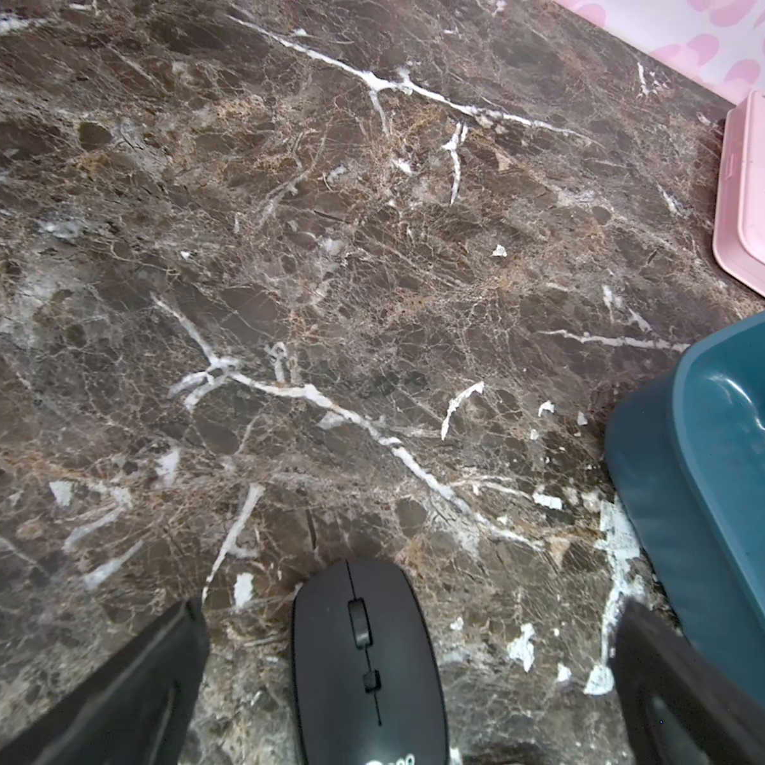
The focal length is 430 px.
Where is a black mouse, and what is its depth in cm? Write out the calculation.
Pixel: (367, 689)
Opposite edges: (292, 668), (434, 660)
Size in the image = √((434 − 292)² + (668 − 660)²) = 142 px
Actual size ≈ 5.5 cm
Distance from the camera = focal length × actual size ÷ size in the image = 430 × 5.5 ÷ 142 = 16.7 cm
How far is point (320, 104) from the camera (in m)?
0.279
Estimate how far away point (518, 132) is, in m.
0.326
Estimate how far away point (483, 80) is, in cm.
33.3
